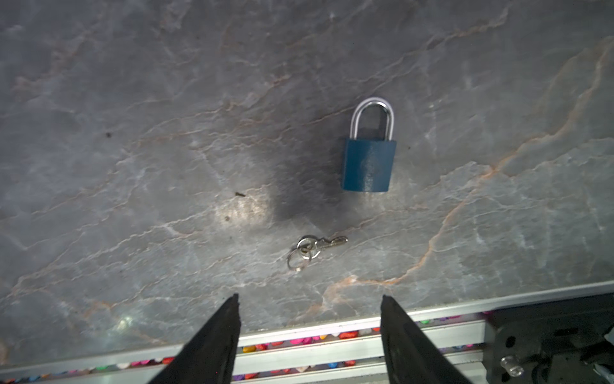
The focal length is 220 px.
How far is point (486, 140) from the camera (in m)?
0.110
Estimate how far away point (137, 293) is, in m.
0.148
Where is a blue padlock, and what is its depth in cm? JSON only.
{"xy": [369, 155], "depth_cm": 10.2}
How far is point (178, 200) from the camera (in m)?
0.124
